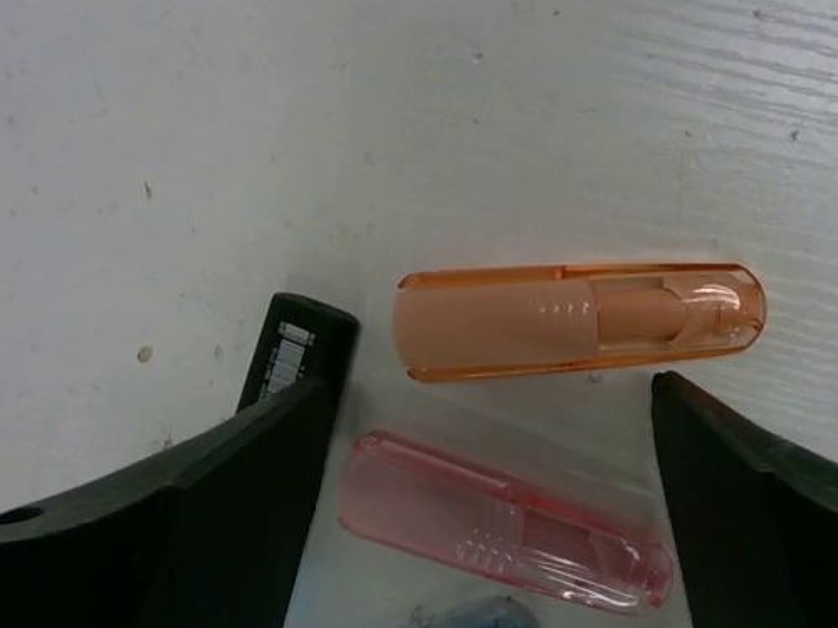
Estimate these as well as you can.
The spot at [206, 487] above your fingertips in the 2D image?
No.
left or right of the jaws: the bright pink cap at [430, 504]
Left.
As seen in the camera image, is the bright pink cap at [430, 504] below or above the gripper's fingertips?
Below.
